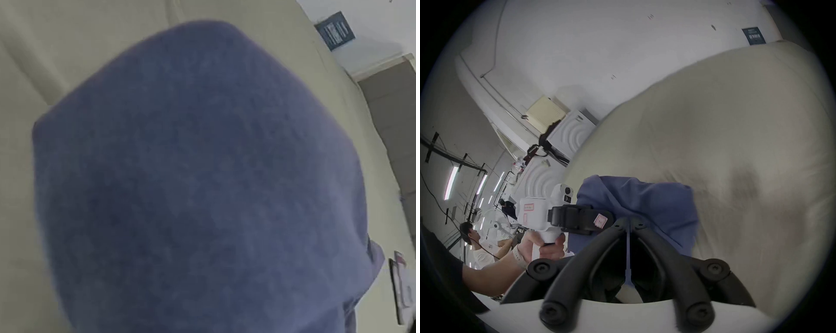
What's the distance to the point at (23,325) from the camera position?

Relative to the camera, the point at (23,325) sits at a depth of 77 millimetres.

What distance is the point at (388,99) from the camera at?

The scene depth at the point at (388,99) is 1094 millimetres.

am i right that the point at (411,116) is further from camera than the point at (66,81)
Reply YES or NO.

YES.

